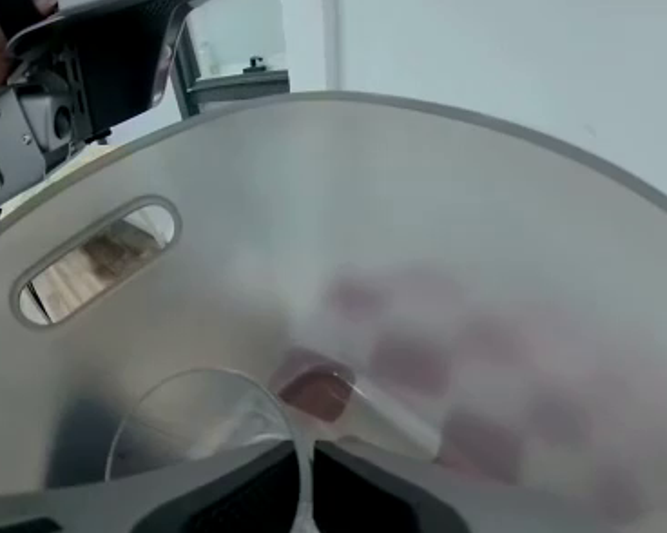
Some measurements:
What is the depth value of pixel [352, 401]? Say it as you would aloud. twenty-four centimetres
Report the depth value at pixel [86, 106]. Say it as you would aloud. eleven centimetres
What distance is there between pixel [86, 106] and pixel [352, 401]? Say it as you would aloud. thirty-one centimetres
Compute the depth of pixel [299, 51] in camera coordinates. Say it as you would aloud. fifty-four centimetres
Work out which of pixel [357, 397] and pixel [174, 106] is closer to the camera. pixel [357, 397]
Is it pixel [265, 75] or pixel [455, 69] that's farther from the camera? pixel [265, 75]
